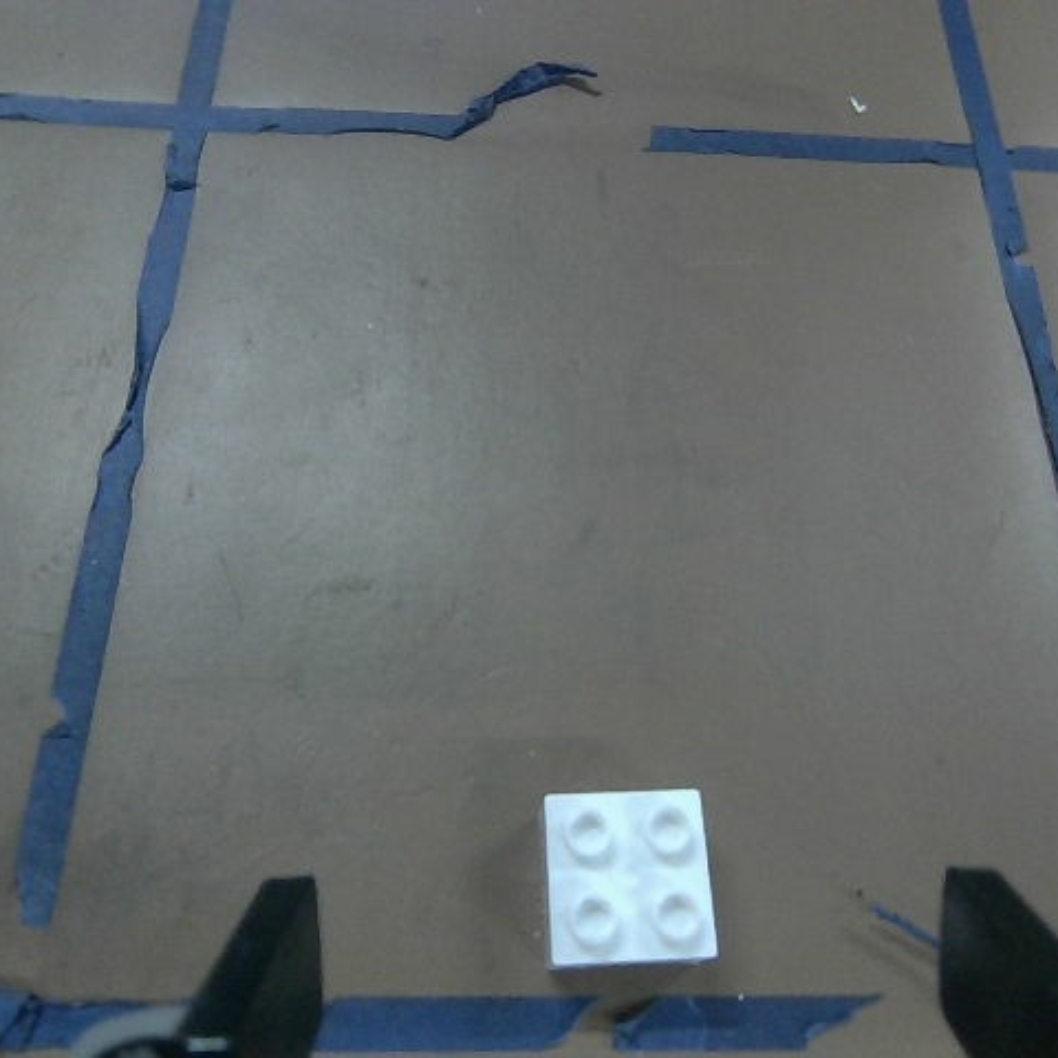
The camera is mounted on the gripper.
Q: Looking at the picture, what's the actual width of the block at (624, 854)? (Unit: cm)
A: 3.1cm
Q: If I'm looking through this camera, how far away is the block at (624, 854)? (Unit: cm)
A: 20.1cm
